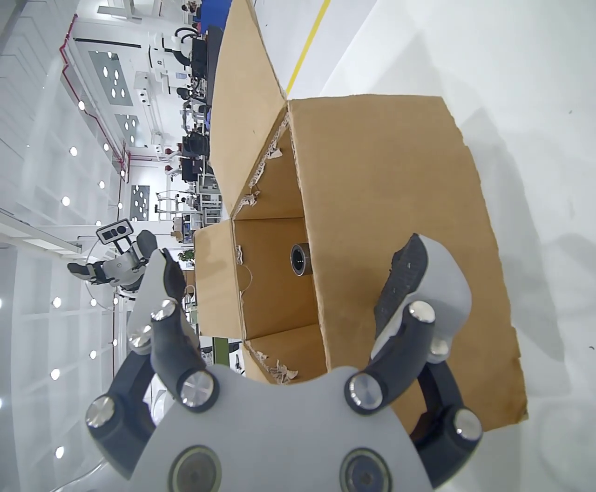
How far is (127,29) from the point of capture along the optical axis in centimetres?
420.2

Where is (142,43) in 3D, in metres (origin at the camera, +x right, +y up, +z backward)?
(-3.245, 4.291, -4.502)

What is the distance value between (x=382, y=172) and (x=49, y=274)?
7.032m

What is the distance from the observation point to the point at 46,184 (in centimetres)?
422.4

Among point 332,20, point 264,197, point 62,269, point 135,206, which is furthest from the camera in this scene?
point 135,206

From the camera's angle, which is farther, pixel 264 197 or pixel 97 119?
pixel 97 119

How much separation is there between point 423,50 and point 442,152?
0.146 metres

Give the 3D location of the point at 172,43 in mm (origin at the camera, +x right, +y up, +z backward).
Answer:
(-1501, 2487, -2648)

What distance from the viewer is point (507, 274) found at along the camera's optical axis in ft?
0.526

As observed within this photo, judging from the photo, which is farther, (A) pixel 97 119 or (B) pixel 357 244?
(A) pixel 97 119

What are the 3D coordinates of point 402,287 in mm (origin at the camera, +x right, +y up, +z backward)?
(43, -19, -82)

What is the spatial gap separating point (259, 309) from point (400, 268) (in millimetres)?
355

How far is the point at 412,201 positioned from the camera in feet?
0.454

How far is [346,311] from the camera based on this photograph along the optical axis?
12.7 cm

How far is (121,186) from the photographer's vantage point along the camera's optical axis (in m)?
6.630

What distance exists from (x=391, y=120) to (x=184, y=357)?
177mm

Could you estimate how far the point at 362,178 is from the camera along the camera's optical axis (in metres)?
0.139

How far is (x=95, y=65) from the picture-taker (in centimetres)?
491.9

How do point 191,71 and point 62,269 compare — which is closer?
point 191,71

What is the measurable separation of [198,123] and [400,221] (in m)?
5.540

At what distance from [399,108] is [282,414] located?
0.187m

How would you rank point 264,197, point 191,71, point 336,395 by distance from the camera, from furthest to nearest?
point 191,71
point 264,197
point 336,395

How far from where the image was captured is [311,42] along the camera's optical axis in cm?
159.5
